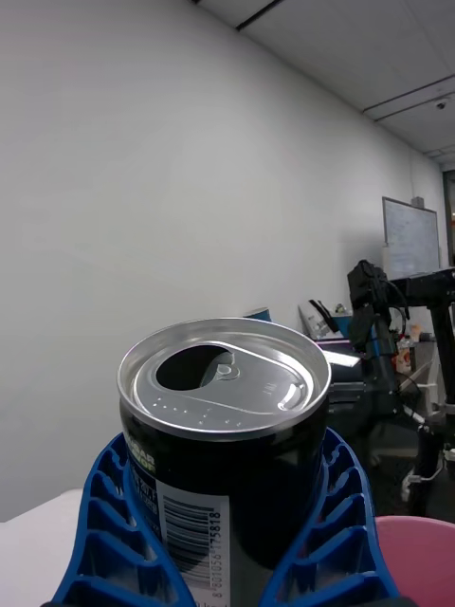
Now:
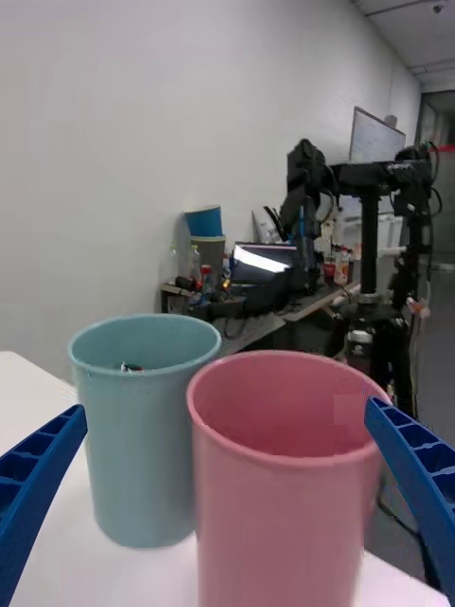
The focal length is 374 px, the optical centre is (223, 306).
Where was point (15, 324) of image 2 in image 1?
[80, 449]
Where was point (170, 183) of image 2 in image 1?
[218, 292]
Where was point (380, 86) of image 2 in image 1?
[401, 174]
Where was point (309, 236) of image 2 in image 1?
[386, 355]
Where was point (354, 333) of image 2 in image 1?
[452, 452]
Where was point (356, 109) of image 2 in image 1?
[384, 199]
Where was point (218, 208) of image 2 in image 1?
[266, 310]
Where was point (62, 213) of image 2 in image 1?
[121, 335]
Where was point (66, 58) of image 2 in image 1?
[123, 201]
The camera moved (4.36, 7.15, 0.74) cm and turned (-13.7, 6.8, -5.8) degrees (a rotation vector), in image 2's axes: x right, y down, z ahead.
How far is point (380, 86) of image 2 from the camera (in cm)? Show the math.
In image 1: (401, 174)
Lens distortion: small
With the camera's turn undone = (401, 174) rotated by (13.7, -6.8, 5.8) degrees = (383, 91)
Shift in y = 91 - 86 = 5 px, too small to triangulate
Depth: about 408.3 cm
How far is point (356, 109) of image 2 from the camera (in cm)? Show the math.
In image 1: (384, 199)
Lens distortion: small
With the camera's turn undone = (384, 199) rotated by (13.7, -6.8, 5.8) degrees = (361, 117)
Shift in y = 117 - 109 = 8 px, too small to triangulate
Depth: about 294.6 cm
